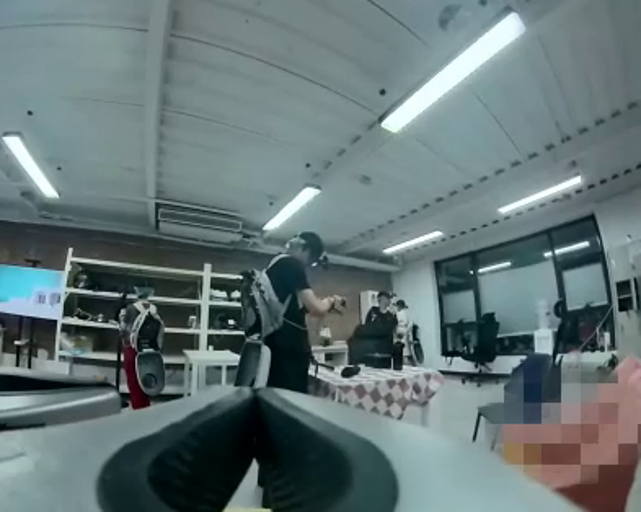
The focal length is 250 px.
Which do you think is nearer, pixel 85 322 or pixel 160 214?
pixel 85 322

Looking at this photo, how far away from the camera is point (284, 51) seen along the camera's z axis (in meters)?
1.400

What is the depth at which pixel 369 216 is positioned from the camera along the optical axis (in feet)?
13.377

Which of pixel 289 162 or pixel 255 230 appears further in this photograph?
pixel 255 230

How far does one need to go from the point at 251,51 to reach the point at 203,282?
2.746 meters

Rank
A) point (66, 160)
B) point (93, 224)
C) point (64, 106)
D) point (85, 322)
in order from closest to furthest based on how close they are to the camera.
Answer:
1. point (64, 106)
2. point (66, 160)
3. point (85, 322)
4. point (93, 224)

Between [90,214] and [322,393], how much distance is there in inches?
162.73

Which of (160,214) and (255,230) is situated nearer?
(160,214)

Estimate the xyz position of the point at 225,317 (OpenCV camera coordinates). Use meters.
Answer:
(-1.366, 0.911, 3.340)

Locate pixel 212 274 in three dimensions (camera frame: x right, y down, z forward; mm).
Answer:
(-1501, 263, 3202)

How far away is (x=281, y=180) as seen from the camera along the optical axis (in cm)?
290.8

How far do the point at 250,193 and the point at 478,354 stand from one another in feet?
15.814

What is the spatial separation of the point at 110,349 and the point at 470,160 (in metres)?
5.073

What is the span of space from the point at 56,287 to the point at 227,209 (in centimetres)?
268.6

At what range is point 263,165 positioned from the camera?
102.40 inches

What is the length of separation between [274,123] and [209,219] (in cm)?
182.4

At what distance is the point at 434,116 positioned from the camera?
6.905 feet

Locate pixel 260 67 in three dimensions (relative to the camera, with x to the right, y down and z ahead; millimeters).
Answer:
(-361, -1362, 1486)

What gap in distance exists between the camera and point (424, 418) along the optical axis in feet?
4.901

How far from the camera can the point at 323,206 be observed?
12.002ft

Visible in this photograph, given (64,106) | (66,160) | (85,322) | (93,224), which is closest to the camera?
(64,106)

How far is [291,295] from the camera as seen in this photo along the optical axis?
4.415 ft

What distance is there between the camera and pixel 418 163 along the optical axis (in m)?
2.796
